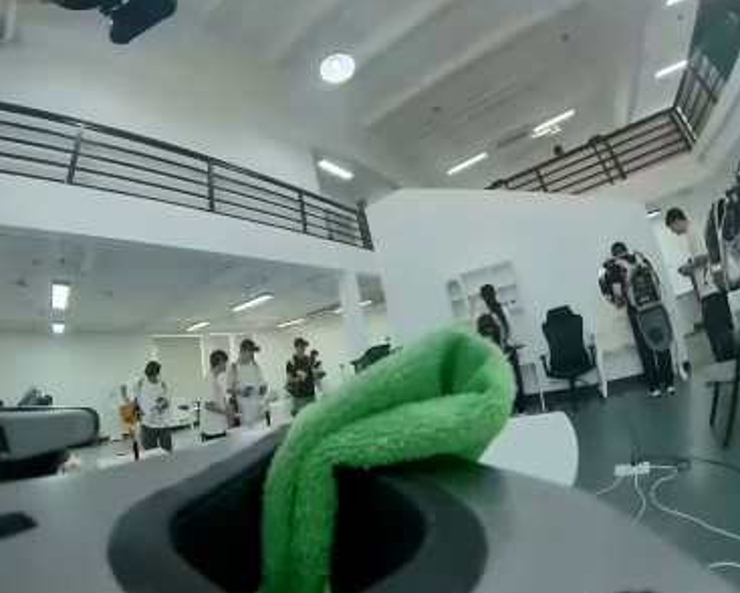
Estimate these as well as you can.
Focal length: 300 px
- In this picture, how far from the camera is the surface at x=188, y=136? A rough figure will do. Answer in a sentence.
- That's 9 feet.
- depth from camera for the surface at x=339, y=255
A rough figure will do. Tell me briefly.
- 14 feet or so.
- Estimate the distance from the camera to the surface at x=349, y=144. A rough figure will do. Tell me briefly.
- 18 feet or so.
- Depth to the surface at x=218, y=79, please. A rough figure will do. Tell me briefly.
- 11 feet.
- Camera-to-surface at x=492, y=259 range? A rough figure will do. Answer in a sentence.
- I'd say 13 feet.
